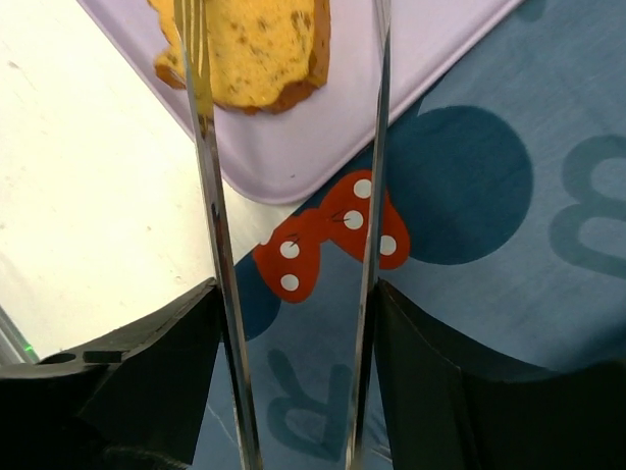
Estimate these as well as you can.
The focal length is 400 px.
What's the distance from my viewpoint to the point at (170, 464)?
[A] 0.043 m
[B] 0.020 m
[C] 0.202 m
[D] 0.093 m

[D]

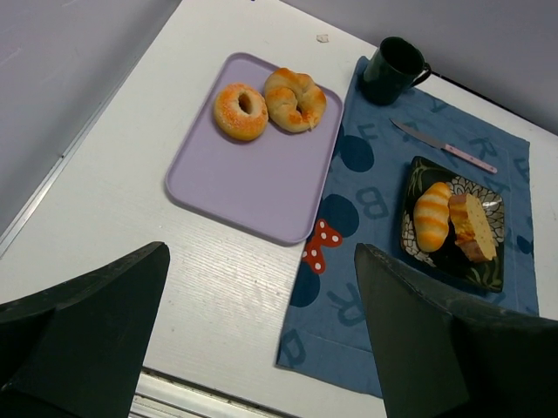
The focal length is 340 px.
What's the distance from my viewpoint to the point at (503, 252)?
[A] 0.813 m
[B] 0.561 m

[B]

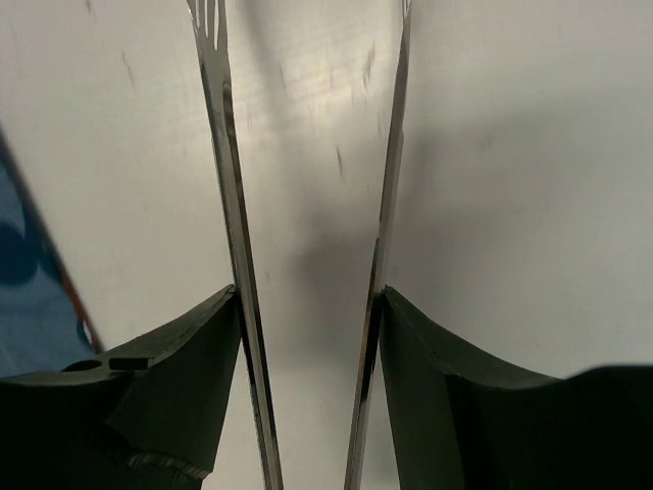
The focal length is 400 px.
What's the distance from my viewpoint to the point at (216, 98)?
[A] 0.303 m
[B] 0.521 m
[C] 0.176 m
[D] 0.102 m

[C]

